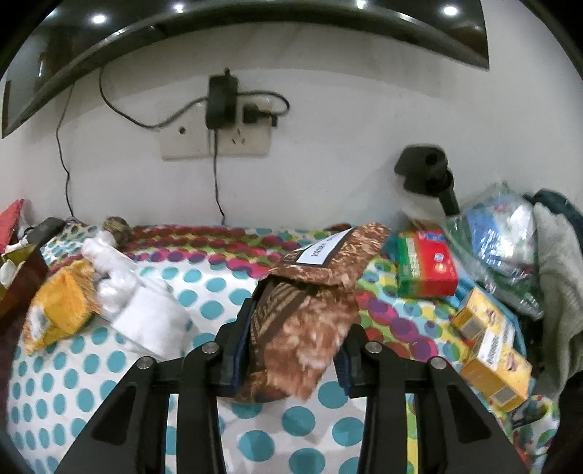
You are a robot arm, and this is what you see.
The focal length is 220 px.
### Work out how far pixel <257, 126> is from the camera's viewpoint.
0.271 m.

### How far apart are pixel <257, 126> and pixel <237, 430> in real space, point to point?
0.332 m.

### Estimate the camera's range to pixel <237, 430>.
0.117 m.

